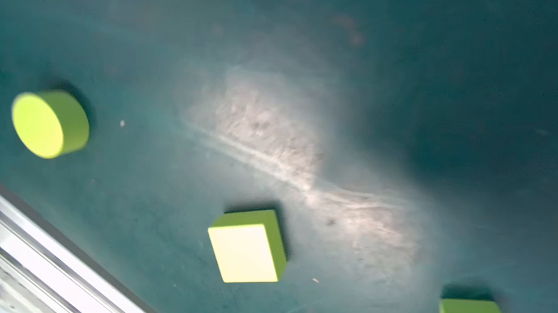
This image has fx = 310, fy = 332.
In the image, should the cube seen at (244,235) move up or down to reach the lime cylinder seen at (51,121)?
up

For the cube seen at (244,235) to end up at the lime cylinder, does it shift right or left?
left

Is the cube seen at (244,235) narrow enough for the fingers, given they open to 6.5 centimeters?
yes

